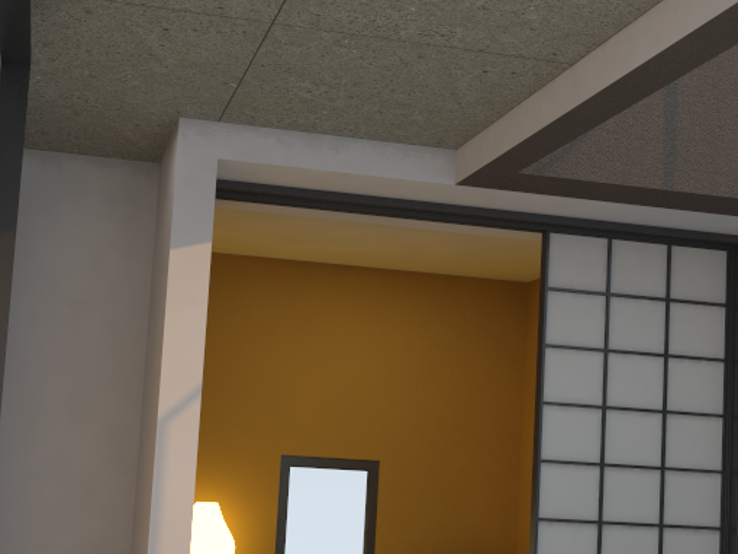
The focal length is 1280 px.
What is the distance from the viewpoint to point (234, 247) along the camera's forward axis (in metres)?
7.99

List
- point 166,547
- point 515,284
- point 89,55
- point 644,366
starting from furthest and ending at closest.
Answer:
point 515,284 > point 644,366 > point 166,547 > point 89,55

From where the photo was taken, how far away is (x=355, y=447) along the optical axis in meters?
8.28

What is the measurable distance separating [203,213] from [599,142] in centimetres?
160

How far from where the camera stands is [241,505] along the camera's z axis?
8042 mm

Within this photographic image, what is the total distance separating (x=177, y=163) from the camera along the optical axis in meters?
5.02

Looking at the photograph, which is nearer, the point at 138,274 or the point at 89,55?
the point at 89,55

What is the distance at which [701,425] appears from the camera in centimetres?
595

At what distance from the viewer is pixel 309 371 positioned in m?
8.27

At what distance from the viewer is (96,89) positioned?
4720 millimetres

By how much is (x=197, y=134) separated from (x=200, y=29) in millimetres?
1063

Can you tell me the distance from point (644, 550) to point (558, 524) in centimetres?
43

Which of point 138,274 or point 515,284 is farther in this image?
point 515,284

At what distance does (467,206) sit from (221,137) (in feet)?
3.99

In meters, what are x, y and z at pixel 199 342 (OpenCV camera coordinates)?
(-0.66, 0.26, 4.95)

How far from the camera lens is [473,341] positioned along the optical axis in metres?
8.58

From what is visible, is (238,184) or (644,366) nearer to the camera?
(238,184)

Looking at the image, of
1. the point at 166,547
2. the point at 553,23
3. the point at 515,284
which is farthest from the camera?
the point at 515,284

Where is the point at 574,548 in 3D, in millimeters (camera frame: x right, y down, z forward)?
(922, 1220, 5717)

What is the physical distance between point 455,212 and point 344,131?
2.60 ft

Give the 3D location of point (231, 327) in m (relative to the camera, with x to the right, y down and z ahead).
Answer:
(-0.88, 0.32, 8.18)

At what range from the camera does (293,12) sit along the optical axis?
3832mm

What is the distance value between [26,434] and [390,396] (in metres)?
3.30
